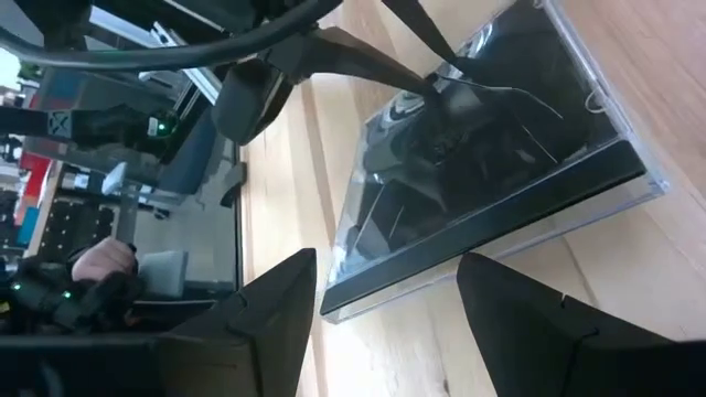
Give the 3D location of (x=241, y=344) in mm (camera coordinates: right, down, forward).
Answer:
(-17, 22, 55)

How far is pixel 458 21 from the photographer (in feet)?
0.736

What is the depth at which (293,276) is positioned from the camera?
8.4 cm

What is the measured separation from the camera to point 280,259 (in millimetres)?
311

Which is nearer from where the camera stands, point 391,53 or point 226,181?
point 391,53

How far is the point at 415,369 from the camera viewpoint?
0.187 meters

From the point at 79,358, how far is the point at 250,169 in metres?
0.383

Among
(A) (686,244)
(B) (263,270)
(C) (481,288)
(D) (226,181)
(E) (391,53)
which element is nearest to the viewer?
(C) (481,288)

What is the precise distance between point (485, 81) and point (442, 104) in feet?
0.078

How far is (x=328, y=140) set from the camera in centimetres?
30.3

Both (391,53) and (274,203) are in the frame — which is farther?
(274,203)

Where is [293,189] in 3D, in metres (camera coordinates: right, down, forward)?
(-0.054, -0.010, 0.323)

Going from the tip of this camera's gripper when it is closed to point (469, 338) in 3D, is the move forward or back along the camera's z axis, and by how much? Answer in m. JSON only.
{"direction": "forward", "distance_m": 0.060}

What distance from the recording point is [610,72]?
0.497 ft

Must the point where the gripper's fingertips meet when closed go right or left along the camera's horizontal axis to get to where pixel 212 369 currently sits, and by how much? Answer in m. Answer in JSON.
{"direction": "left", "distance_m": 0.029}

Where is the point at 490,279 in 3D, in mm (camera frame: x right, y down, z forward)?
(32, 19, 84)

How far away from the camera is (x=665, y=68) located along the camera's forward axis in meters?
0.137

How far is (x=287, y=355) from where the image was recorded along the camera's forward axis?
7.7 cm

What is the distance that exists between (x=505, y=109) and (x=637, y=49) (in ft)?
0.192

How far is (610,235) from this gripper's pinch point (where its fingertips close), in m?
0.093

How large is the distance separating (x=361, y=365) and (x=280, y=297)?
164 millimetres

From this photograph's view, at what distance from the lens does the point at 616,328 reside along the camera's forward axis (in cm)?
6.0

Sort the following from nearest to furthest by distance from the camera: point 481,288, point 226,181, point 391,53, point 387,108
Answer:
point 481,288, point 387,108, point 391,53, point 226,181

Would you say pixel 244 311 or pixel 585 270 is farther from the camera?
pixel 585 270

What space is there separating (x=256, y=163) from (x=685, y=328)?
0.365m

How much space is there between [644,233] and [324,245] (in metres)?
0.190

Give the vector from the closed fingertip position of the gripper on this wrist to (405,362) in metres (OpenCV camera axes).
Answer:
(0.017, 0.069, 0.083)
